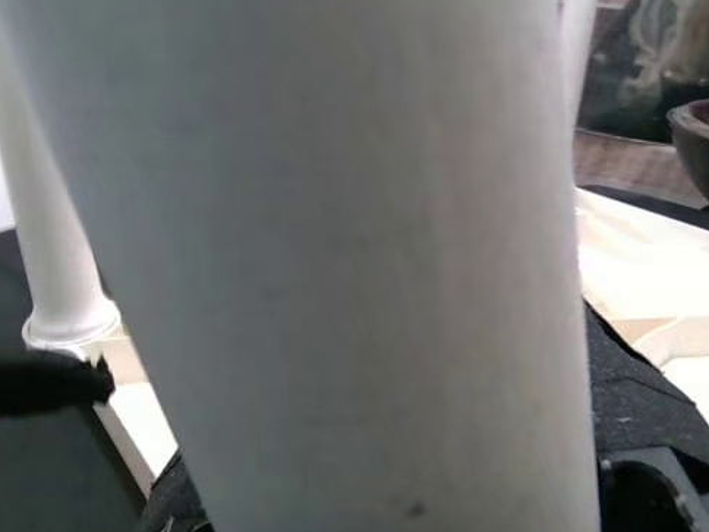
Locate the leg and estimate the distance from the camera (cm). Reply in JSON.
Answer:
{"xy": [321, 267], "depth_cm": 4.7}

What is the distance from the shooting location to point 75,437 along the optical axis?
0.848 feet

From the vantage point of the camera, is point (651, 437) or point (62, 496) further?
point (62, 496)

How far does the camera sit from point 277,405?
5.2 cm

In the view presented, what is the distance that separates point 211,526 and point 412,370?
0.030 m

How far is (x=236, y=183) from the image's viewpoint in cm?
4.4

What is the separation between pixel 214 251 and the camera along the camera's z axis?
47mm

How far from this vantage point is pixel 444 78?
45 millimetres

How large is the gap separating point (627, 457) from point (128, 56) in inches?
2.32

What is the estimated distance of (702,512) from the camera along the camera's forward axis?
2.28 inches

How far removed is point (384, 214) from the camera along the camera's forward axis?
4.6cm

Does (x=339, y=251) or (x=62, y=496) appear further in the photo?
(x=62, y=496)

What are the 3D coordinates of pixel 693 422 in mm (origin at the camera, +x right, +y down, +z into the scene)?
(37, 17, 66)

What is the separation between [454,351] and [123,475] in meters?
0.236

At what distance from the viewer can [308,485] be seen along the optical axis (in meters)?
0.055

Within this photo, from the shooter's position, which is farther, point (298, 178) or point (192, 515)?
point (192, 515)

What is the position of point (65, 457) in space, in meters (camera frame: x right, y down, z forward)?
(-0.122, 0.081, 0.251)
